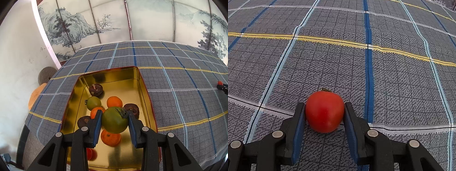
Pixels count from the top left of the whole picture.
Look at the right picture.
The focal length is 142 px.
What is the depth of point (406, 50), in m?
0.18
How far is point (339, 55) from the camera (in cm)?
17.5
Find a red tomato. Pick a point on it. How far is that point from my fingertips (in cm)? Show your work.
Where the fingertips would meet: at (324, 110), depth ≈ 12.9 cm
Red tomato: at (324, 112), depth ≈ 10.1 cm
Forward = object depth − fingertip depth = 10.1 − 12.9 = -2.8 cm
Right of the fingertips ≈ 0.0 cm
Down from the fingertips ≈ -0.6 cm
Distance = √(forward² + right² + down²) = √((-2.8)² + 0.0² + (-0.6)²) = 2.9 cm
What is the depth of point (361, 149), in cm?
6.8
